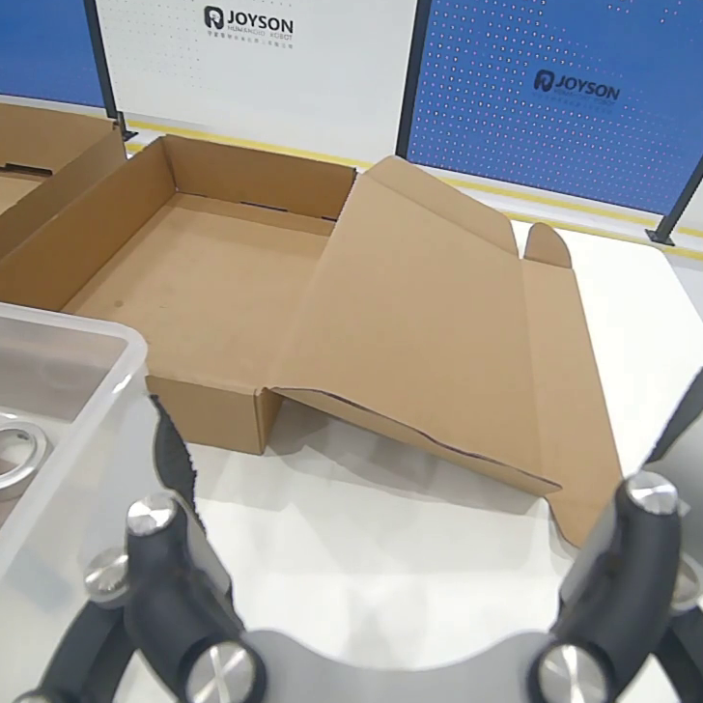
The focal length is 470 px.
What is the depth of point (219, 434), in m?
0.304
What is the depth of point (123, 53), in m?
2.125
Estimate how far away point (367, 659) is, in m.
0.242
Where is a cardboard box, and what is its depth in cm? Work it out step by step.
Location: (405, 320)
Opposite edges: (38, 232), (599, 380)
Size in the image = sqrt((599 - 38)^2 + (380 - 232)^2) = 580 px
Physical size ≈ 47.9 cm
Depth = focal length * physical size / size in the image = 470 * 47.9 / 580 = 38.8 cm
